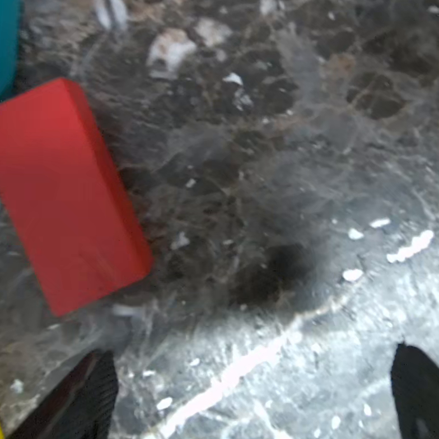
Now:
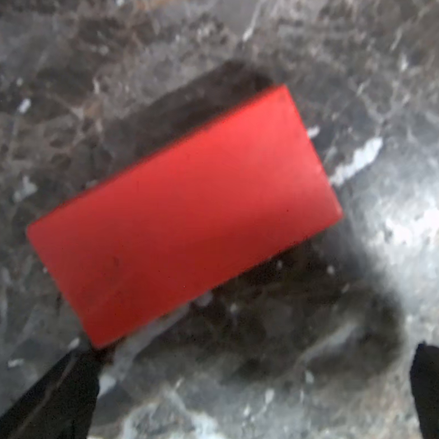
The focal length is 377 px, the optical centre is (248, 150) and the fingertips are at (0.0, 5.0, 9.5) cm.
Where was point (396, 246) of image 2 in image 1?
out of view
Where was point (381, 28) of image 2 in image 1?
[436, 155]
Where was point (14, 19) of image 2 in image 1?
[194, 126]
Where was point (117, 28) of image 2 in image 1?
[261, 138]
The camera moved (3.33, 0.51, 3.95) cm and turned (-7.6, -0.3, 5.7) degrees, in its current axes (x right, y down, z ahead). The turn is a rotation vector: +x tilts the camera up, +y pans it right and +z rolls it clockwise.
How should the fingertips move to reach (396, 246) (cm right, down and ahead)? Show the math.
Same point in image 1: out of view, so can't triangulate
Depth by eye ~ 9.7 cm
Right of the camera ~ 3.9 cm
Down from the camera ~ 2.3 cm
Offset = (right, down, depth) - fingertips = (3.9, 2.3, 9.7) - (0.0, 5.0, 9.5) = (3.9, -2.7, 0.2) cm
Between the fingers? no
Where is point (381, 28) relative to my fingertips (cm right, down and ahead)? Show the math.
Same point in image 1: (436, 155)
Lens distortion: small, but non-square pixels can throw off triangulation
Depth by eye ~ 8.8 cm
Right of the camera ~ 3.1 cm
Down from the camera ~ -2.7 cm
Offset = (right, down, depth) - fingertips = (3.1, -2.7, 8.8) - (0.0, 5.0, 9.5) = (3.1, -7.7, -0.7) cm
Between the fingers? no
